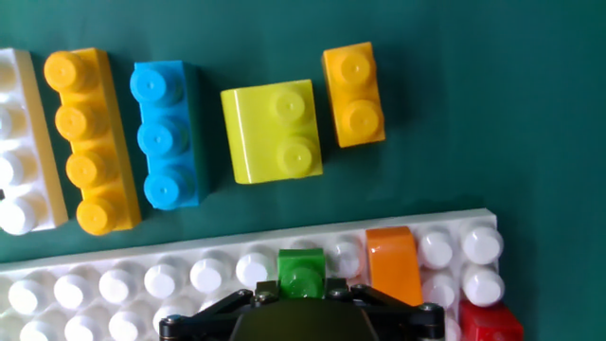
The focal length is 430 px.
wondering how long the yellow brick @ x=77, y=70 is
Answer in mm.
Roughly 121 millimeters at its longest.

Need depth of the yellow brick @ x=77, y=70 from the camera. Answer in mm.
Approximately 275 millimeters.

